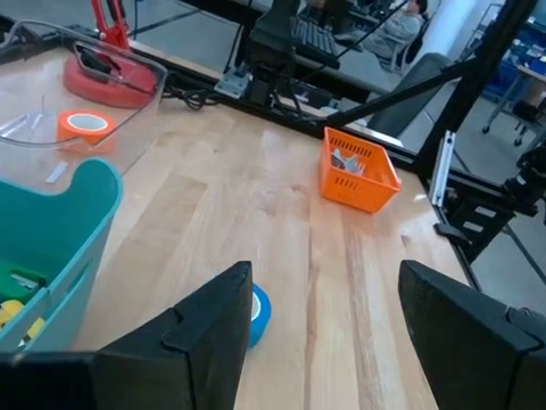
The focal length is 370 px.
From the lens, pixel 197,341 is about six centimetres away.
Seen from the camera, pixel 251,52 lies at a depth of sixty-eight centimetres.
From the viewpoint of this photo, pixel 530,189 is seventy-three centimetres away.
From where the picture was taken, pixel 307,277 is about thirty-nine centimetres away.
The scene depth at pixel 542,57 is three hundred eighty-one centimetres.
Along the camera's viewing axis, pixel 120,210 is thirty-eight centimetres out.
